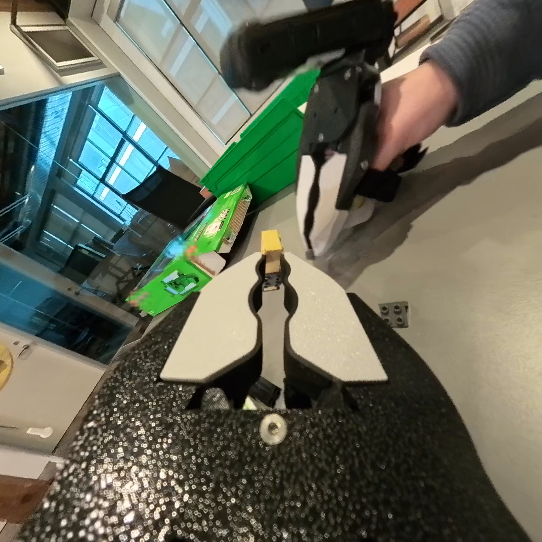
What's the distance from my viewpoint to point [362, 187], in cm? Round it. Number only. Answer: 18
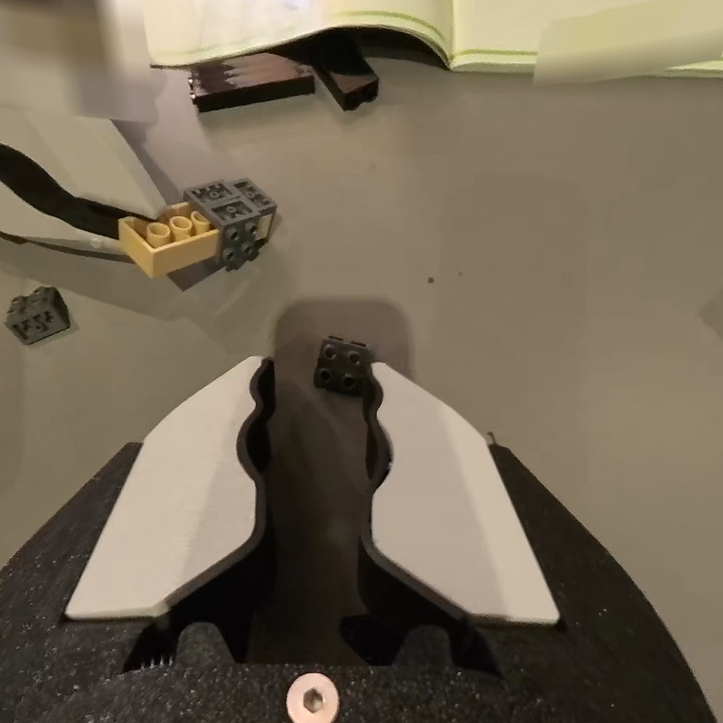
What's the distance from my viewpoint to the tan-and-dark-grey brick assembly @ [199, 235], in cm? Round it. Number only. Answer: 13
